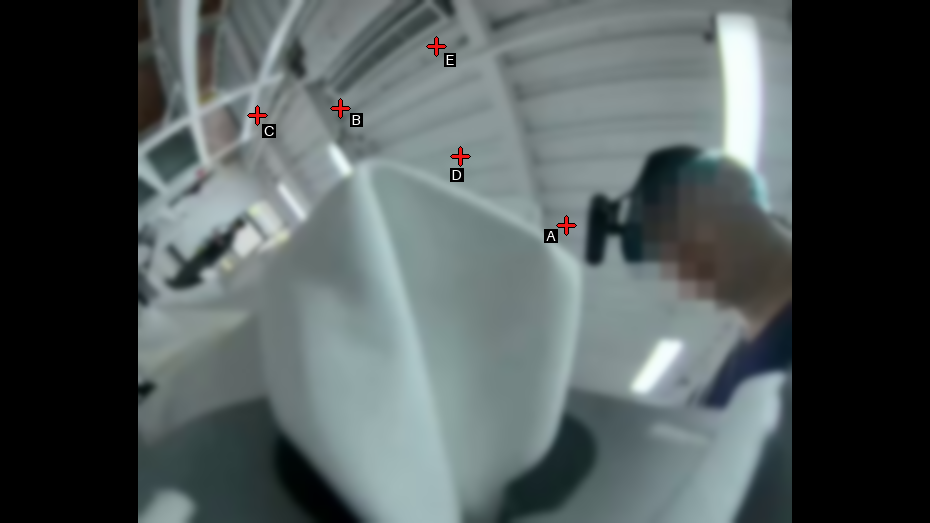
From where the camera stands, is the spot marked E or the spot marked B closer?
The spot marked E.
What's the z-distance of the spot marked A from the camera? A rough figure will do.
1.8 metres.
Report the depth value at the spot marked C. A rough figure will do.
1.9 metres.
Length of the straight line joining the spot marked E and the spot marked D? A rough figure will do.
0.9 metres.
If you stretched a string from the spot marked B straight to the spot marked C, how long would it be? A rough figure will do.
1.3 metres.
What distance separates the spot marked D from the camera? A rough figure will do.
1.8 metres.
